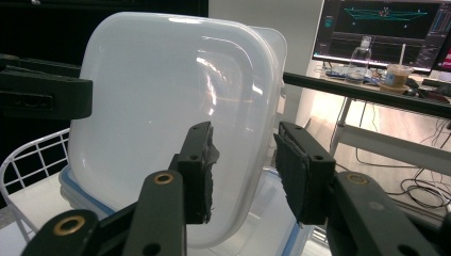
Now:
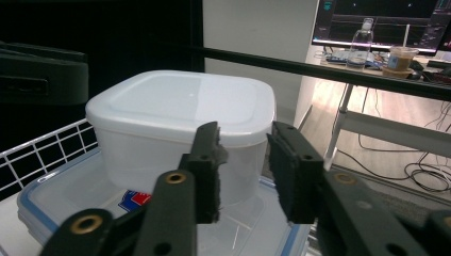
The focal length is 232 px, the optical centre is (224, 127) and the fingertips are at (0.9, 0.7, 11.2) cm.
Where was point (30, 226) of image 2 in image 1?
[70, 200]
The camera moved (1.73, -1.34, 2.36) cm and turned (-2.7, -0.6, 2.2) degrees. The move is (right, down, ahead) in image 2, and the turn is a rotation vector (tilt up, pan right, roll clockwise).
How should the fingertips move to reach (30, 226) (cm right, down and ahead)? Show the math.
Match in image 1: (70, 200)
Lens distortion: small
Corrected for the turn = (70, 200) rotated by (2.7, 0.6, -2.2) degrees = (78, 193)
Shift in x = 78 - 30 = 48 px
Pixels from centre = 78 - 224 = -146 px
Depth = (focal length · move right - pixels from centre · move ahead) / shift = (232 · 1.73 - (-146) · 2.36) / 48 = (401.36 - (-344.56)) / 48 = 745.92 / 48 = 15.5 cm
Right of the camera ≈ -13.1 cm
Down from the camera ≈ 6.7 cm
From the fingertips = (right, down, depth) - fingertips = (-13.1, 6.7, 15.5) - (0.9, 0.7, 11.2) = (-14.0, 6.0, 4.3) cm
Would closing now pinch that exact spot? no
